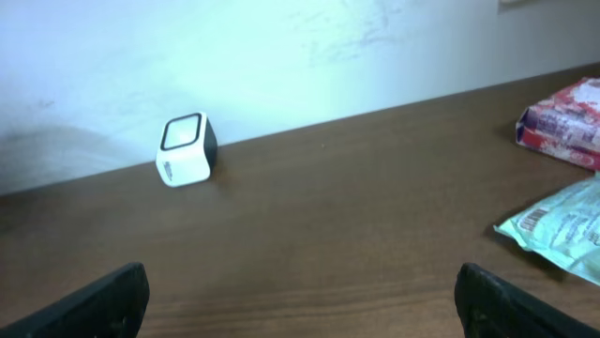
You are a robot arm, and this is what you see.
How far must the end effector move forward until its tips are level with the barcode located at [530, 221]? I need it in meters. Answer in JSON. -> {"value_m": 0.148}
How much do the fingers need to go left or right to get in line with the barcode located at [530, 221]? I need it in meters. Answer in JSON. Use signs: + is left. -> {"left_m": -0.200}
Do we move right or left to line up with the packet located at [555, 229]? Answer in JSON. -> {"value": "right"}
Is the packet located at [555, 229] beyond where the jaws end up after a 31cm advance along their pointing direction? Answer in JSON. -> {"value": false}
